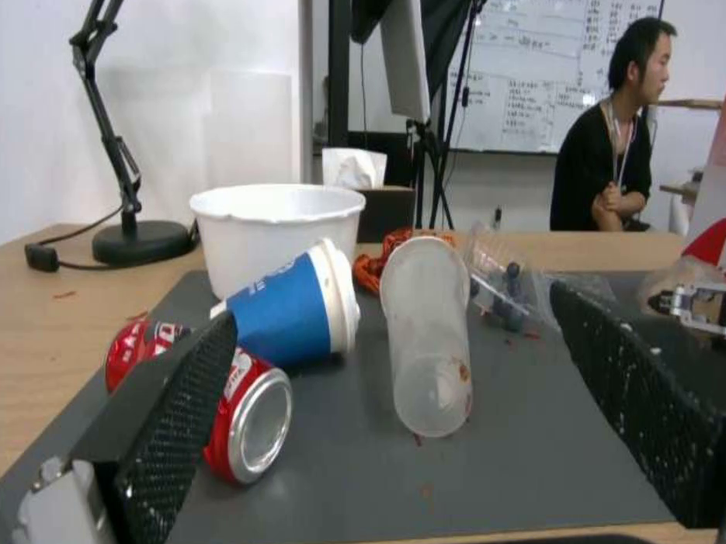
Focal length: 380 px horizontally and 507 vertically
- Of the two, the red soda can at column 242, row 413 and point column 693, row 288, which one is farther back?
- point column 693, row 288
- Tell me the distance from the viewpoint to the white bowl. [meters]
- approximately 0.404m
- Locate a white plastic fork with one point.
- I can't see the white plastic fork here.
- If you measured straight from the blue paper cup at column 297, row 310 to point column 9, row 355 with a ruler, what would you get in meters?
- approximately 0.291m
